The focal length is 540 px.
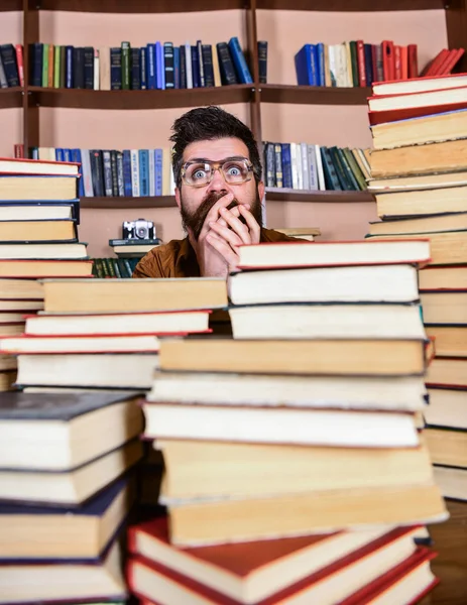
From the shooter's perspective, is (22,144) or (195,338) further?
(22,144)

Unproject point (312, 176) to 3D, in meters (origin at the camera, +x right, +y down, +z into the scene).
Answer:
(0.37, -0.60, 2.54)

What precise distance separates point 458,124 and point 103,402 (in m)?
0.63

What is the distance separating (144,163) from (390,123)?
6.15ft

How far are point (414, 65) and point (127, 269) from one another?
171 centimetres

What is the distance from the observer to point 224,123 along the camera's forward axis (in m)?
1.62

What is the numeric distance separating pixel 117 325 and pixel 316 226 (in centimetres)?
230

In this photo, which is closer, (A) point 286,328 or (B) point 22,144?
(A) point 286,328

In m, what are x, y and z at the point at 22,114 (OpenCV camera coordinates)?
(-1.05, -0.93, 2.66)

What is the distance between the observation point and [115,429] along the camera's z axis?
1.64 feet

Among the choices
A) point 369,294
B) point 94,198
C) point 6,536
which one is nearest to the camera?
point 6,536

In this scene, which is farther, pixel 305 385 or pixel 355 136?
pixel 355 136

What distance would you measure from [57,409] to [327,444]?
0.75 ft

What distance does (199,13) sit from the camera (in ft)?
9.13

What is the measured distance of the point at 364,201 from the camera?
9.09 ft

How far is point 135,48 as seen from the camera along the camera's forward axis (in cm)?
253

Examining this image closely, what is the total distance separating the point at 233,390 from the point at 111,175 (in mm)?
2212

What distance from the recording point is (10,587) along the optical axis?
43 centimetres

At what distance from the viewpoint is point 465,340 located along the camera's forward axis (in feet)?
2.30

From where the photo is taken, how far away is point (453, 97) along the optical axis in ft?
2.53

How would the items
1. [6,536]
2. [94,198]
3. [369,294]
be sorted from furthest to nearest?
[94,198]
[369,294]
[6,536]

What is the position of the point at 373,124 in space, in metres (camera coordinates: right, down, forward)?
(0.21, -0.27, 0.81)

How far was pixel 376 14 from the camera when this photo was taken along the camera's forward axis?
9.28 feet
